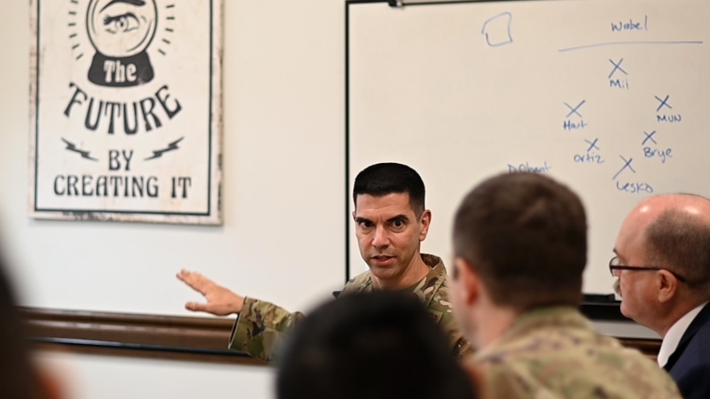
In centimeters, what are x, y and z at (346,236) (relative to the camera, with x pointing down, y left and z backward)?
(13, 3, -393)

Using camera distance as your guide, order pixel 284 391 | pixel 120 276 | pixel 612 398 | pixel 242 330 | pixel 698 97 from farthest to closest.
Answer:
pixel 120 276, pixel 698 97, pixel 242 330, pixel 612 398, pixel 284 391

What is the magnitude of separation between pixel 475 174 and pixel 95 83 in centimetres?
153

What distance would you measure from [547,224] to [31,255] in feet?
10.4

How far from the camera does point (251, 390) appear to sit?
13.2 ft

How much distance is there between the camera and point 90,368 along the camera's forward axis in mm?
4255

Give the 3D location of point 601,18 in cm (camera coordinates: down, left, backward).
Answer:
(-59, -79, -367)

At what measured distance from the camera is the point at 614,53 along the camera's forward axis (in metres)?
3.65

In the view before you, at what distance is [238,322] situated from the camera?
2.89 meters

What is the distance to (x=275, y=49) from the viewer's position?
13.2ft

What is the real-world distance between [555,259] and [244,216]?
8.43ft

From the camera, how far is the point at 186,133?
13.5 ft

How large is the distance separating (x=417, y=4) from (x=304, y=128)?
23.5 inches

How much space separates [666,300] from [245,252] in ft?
6.03

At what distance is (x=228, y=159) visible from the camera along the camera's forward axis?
4.10 metres

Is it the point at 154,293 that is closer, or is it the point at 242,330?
the point at 242,330

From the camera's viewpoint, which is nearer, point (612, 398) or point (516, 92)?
point (612, 398)

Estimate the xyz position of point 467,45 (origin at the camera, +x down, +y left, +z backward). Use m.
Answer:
(-0.52, -0.38, -3.78)

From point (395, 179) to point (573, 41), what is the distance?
0.91 meters

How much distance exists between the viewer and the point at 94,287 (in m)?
4.25

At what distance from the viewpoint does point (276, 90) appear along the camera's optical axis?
4.03 meters

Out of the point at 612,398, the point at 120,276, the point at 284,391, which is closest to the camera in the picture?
the point at 284,391
